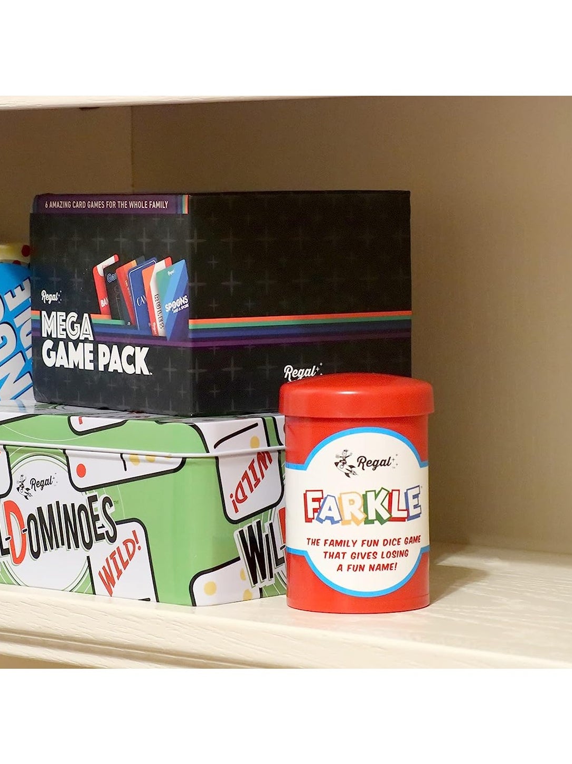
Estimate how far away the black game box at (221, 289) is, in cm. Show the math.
Edges: (31, 308), (410, 299)
Real size ≈ 20.0 cm
Size in the image = sqrt((410 - 31)^2 + (308 - 299)^2) = 379 px
Focal length ≈ 1920 px
Depth = focal length * real size / size in the image = 1920 * 20.0 / 379 = 101.3 cm
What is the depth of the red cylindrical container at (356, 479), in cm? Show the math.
Edges: (356, 373), (356, 614)
Real size ≈ 11.7 cm
Size in the image = 614 - 373 = 241 px
Depth = focal length * real size / size in the image = 1920 * 11.7 / 241 = 93.2 cm
